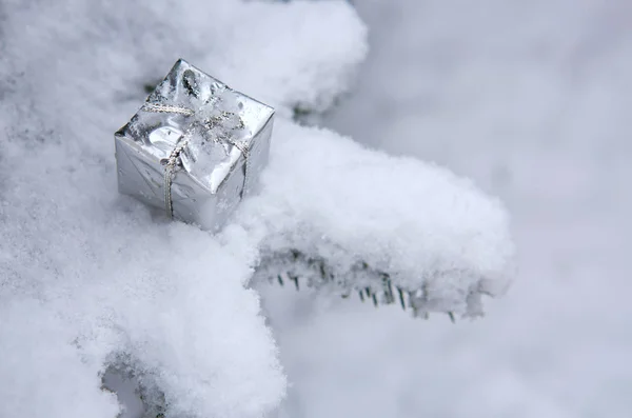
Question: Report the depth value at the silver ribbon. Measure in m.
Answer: 0.253m.

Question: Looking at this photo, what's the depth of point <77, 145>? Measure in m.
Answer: Close to 0.280m.

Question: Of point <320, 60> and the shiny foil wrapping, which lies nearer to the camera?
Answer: The shiny foil wrapping is closest.

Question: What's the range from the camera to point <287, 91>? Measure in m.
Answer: It's roughly 0.296m from the lens.

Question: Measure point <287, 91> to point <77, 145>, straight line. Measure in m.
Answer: Looks like 0.064m.

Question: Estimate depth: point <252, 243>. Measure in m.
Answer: Somewhere near 0.269m.

